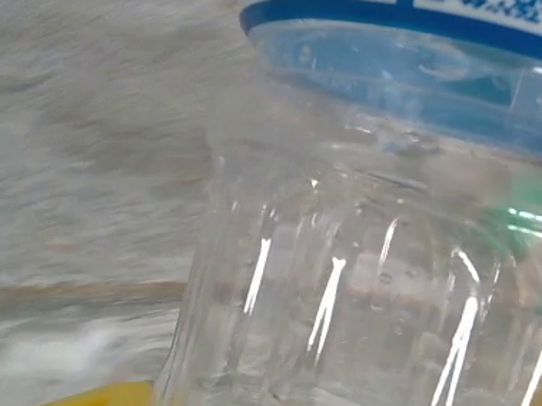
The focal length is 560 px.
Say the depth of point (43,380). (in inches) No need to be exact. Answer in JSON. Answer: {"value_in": 8}
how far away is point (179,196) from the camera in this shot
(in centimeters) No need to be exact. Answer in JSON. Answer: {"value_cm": 22}
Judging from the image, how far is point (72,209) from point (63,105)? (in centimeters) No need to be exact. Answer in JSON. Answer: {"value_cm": 4}
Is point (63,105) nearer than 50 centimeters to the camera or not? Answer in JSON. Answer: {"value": true}
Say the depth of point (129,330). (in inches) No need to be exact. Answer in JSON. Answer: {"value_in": 8}
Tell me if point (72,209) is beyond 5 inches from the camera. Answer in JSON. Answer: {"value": true}
